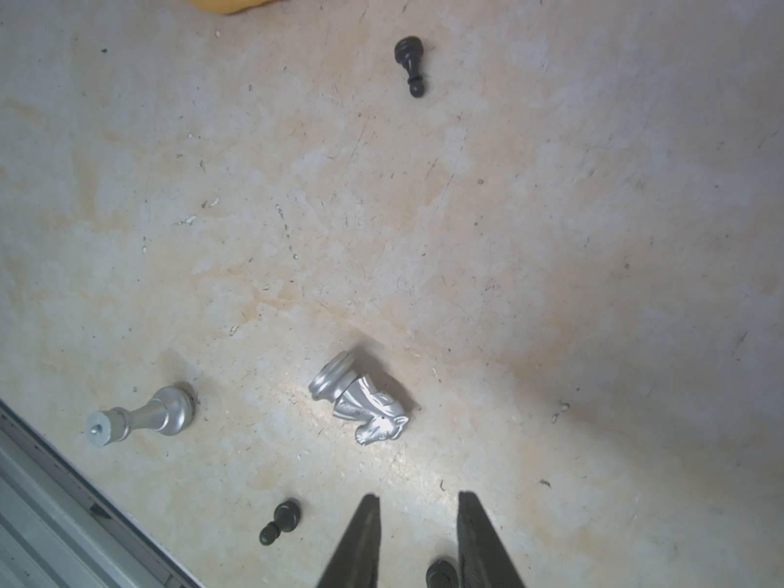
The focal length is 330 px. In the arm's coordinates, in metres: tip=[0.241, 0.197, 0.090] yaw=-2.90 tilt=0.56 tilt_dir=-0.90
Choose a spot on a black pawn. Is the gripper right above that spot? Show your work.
Black pawn: pixel (407, 52)
Going straight down, the gripper lands at: (460, 417)
Gap right in the image ≈ -0.026 m
Gap up in the image ≈ 0.176 m
Image right, in the arm's axes = (cos(yaw), sin(yaw)) = (cos(-2.90), sin(-2.90)) = (-0.971, -0.239)
Image up, in the arm's axes = (-sin(yaw), cos(yaw)) = (0.239, -0.971)
Move = gap right · image right + gap up · image up = -0.026 · (-0.971, -0.239) + 0.176 · (0.239, -0.971) = (0.067, -0.165) m
New position = tip + move = (0.241, 0.197) + (0.067, -0.165) = (0.308, 0.032) m
Length of the move = √(0.067² + (-0.165)²) = 0.178 m
Lined up (within 0.02 m)? 0.178 ≥ 0.02, so no
